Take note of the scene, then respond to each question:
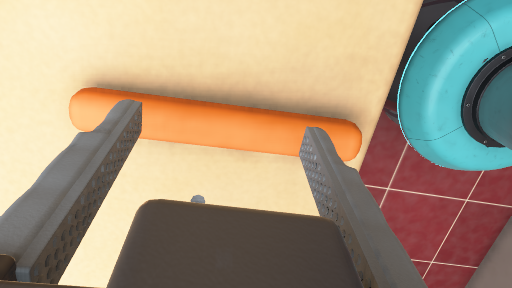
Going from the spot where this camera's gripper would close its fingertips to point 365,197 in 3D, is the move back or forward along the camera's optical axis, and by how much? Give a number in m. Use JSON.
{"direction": "back", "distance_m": 0.049}

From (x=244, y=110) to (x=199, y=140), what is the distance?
3.3 centimetres

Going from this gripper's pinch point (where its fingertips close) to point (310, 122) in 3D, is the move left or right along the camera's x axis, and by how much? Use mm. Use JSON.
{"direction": "right", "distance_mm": 49}

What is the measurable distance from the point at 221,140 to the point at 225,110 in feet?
0.060

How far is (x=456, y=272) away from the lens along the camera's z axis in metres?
1.346

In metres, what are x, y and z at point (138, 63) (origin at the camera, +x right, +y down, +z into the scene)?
(-0.072, -0.049, 0.203)

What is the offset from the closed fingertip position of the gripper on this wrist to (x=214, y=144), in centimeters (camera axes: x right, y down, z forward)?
(-1.0, 0.8, 3.4)

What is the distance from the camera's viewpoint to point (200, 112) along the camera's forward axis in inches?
7.69

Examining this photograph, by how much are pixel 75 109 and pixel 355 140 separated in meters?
0.165

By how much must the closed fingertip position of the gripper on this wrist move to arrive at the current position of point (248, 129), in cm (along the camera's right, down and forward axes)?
(1.1, -0.1, 3.0)

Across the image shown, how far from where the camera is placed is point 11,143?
223 mm

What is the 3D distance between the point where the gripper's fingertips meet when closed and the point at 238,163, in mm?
72

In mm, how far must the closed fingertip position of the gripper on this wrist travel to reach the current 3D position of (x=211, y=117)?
30

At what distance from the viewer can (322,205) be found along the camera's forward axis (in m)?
0.130

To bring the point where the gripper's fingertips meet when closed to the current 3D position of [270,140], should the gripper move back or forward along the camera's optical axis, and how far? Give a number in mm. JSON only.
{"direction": "forward", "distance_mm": 33}

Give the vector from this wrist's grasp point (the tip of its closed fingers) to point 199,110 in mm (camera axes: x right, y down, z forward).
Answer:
(-18, -12, 28)

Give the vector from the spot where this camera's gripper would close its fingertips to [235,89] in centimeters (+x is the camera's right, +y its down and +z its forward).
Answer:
(0.3, -2.7, 4.5)

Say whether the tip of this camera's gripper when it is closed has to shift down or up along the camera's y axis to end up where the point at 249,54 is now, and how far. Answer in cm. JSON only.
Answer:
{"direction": "up", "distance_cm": 4.7}

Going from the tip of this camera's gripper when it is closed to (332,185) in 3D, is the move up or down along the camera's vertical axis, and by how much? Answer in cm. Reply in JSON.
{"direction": "down", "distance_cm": 2.3}

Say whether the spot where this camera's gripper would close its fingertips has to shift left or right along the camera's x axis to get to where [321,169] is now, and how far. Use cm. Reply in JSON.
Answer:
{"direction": "right", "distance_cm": 4.3}
